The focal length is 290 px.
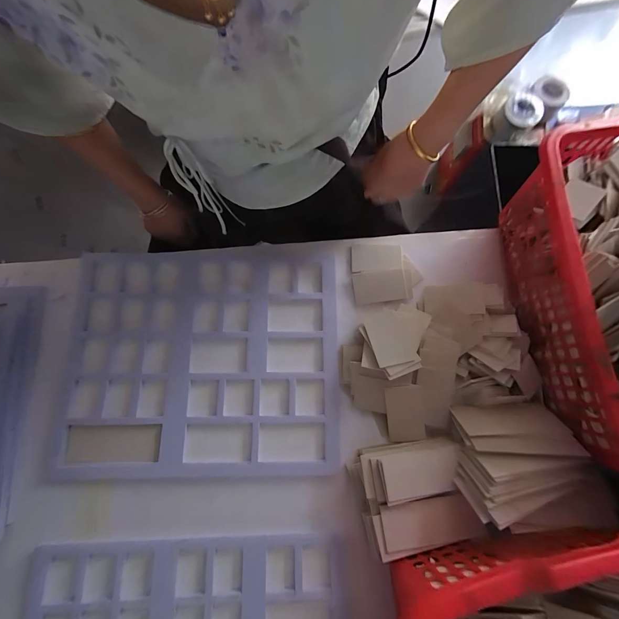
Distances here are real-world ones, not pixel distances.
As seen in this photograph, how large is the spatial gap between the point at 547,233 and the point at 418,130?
23.2 centimetres

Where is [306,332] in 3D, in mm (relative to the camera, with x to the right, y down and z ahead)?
(-5, 38, 483)

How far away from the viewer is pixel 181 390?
0.453 meters

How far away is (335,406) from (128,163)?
0.494 metres

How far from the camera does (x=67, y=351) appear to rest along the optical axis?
1.494ft

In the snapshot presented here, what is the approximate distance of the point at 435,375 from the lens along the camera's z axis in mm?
443

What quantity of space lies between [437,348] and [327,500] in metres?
0.280

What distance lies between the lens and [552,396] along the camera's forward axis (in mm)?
437

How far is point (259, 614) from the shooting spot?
0.396 m

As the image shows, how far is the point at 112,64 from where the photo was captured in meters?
0.210

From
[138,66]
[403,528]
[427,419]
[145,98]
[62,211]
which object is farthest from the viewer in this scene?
[62,211]

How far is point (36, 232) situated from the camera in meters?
1.190

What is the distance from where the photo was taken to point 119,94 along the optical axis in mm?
235

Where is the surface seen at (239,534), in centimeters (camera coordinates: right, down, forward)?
(-10.1, 32.2, 42.1)

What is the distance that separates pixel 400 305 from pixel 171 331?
1.251ft

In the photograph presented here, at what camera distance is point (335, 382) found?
1.529 feet

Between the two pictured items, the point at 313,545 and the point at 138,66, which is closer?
the point at 138,66

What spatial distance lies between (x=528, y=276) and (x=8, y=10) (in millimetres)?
616

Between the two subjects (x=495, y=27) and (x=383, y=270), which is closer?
(x=495, y=27)

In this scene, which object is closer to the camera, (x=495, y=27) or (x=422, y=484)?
(x=495, y=27)

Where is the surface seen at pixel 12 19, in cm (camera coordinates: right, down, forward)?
(-19.1, -18.7, 18.3)

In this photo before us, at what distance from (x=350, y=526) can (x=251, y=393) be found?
23.7cm

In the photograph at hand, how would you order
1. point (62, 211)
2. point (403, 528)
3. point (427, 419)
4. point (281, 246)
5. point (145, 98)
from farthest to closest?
point (62, 211), point (281, 246), point (427, 419), point (403, 528), point (145, 98)
